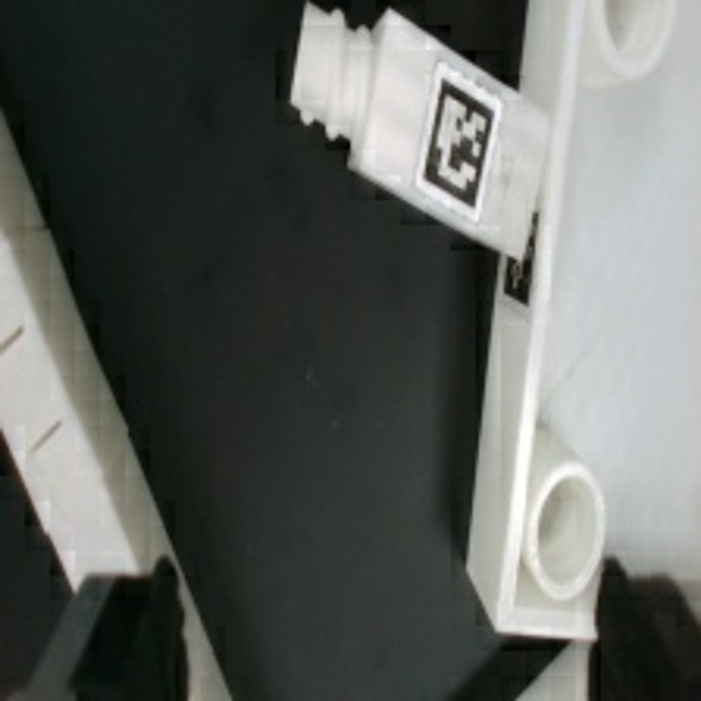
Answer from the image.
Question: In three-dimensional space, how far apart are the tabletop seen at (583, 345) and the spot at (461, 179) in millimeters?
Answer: 84 millimeters

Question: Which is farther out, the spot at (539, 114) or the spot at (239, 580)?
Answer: the spot at (239, 580)

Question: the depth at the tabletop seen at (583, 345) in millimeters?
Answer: 216 millimeters

